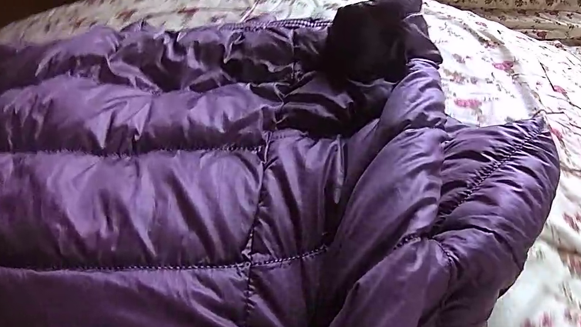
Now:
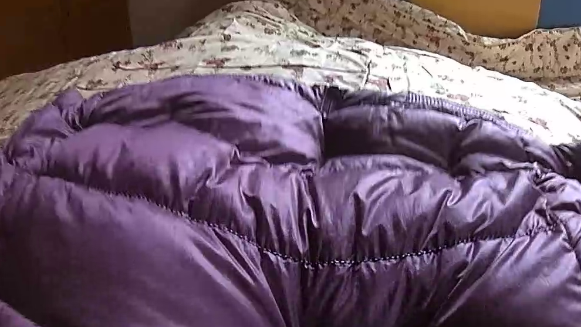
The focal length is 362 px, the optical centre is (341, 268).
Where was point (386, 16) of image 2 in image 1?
out of view
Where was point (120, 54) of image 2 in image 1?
[57, 12]
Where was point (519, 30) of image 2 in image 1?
out of view
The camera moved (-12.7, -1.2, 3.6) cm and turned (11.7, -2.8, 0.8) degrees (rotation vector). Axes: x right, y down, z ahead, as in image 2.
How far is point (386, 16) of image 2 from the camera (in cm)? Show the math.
Same point in image 1: out of view, so can't triangulate
Depth ≈ 81.1 cm
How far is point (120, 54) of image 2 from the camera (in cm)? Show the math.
Same point in image 1: (57, 12)
Lens distortion: too large to triangulate
Depth ≈ 43.8 cm
